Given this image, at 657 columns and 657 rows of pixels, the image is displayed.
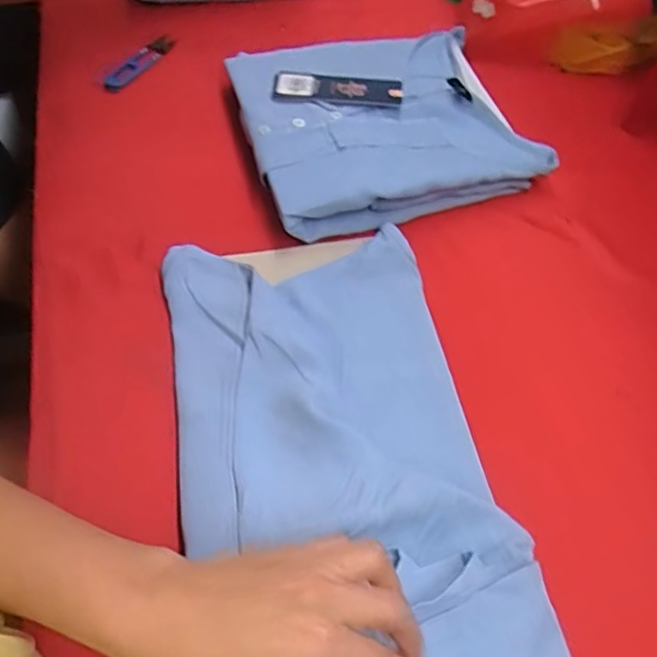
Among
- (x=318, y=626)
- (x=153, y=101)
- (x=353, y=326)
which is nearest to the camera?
(x=318, y=626)

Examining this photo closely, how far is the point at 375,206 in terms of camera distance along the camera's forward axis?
0.52 metres

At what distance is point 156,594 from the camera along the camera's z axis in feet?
0.88

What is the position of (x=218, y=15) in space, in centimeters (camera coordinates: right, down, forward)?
(-12.4, -35.3, 66.9)

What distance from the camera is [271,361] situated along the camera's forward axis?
1.450ft

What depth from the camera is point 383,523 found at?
372 mm

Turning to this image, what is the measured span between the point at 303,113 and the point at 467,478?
0.35 meters

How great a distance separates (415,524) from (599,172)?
402 millimetres

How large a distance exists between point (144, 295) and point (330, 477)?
228mm

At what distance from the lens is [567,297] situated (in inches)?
21.04

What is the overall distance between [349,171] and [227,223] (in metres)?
0.11

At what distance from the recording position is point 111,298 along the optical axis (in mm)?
496

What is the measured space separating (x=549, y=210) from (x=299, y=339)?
0.895ft

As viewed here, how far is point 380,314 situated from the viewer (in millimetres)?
478

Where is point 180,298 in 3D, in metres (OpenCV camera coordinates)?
(-0.119, -0.024, 0.476)

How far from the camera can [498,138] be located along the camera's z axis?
1.857 feet

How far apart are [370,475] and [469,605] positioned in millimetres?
98

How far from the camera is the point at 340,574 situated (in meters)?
0.29

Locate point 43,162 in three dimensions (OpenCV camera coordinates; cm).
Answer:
(-25.3, -14.8, 52.7)

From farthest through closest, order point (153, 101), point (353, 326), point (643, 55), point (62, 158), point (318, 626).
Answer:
point (643, 55) > point (153, 101) > point (62, 158) > point (353, 326) > point (318, 626)

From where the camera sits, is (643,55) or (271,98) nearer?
(271,98)

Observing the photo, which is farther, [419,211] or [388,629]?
[419,211]

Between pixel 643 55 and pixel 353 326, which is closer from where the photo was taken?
pixel 353 326
